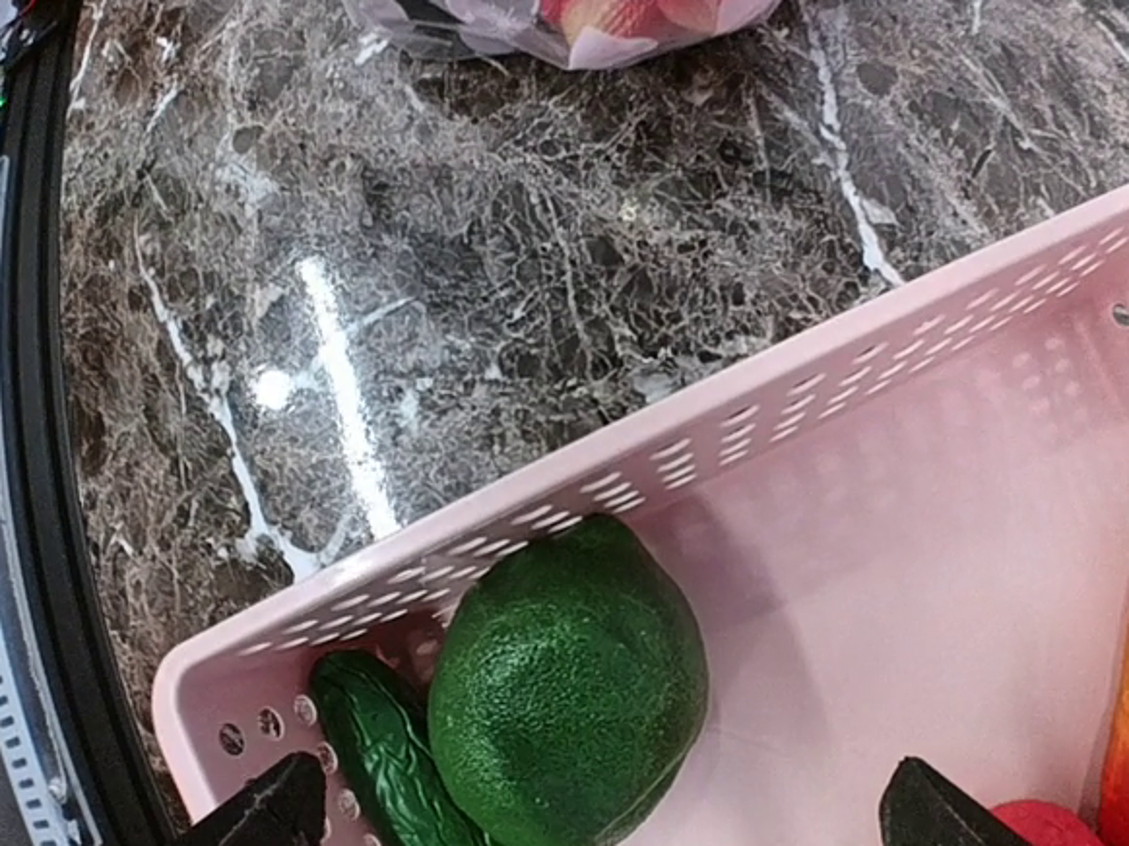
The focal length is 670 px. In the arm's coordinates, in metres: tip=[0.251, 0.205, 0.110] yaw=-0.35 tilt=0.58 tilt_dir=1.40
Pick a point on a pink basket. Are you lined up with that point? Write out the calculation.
Pink basket: at (903, 513)
Going straight down, the gripper lands at: (627, 735)
Gap right in the picture ≈ 0.078 m
Gap up in the picture ≈ 0.049 m
Picture right, in the arm's axes = (cos(yaw), sin(yaw)) = (cos(-0.35), sin(-0.35)) = (0.939, -0.343)
Picture up, in the arm's axes = (-sin(yaw), cos(yaw)) = (0.343, 0.939)
Move = gap right · picture right + gap up · picture up = 0.078 · (0.939, -0.343) + 0.049 · (0.343, 0.939) = (0.090, 0.019) m
Target = tip + move = (0.251, 0.205) + (0.090, 0.019) = (0.341, 0.224) m
Distance to move = √(0.090² + 0.019²) = 0.092 m
Lined up (within 0.02 m)? 0.092 ≥ 0.02, so no
